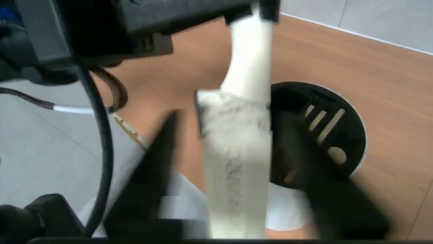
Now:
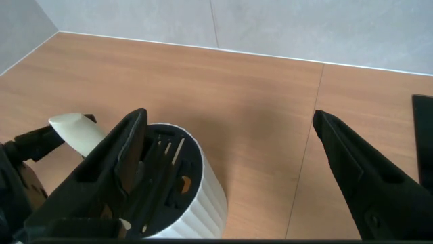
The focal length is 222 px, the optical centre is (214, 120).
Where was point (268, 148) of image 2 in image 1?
[392, 144]
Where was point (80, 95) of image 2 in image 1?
[186, 46]
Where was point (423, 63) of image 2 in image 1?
out of view
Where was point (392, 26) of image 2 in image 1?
out of view
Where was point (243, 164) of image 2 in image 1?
hidden
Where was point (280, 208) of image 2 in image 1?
[402, 212]
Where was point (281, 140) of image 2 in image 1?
[410, 140]
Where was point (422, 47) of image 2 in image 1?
out of view
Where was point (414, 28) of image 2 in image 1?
out of view
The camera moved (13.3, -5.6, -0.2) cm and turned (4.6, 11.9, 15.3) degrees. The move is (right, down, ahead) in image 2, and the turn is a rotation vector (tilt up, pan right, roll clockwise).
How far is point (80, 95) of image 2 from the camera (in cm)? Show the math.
In image 1: (186, 46)
Lens distortion: small
Corrected for the turn = (186, 46) rotated by (-4.6, -11.9, -15.3) degrees = (122, 78)
Disparity in x = 122 - 80 = 42 px
Pixels from centre = 122 - 214 = -92 px
Depth = (focal length * move right - pixels from centre * move ahead) / disparity = (222 * 13.3 - (-92) * (-0.2)) / 42 = (2952.6 - 18.4) / 42 = 2934.2 / 42 = 69.9 cm
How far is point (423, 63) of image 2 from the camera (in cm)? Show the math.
In image 1: out of view, so can't triangulate
Depth ~ 48.8 cm
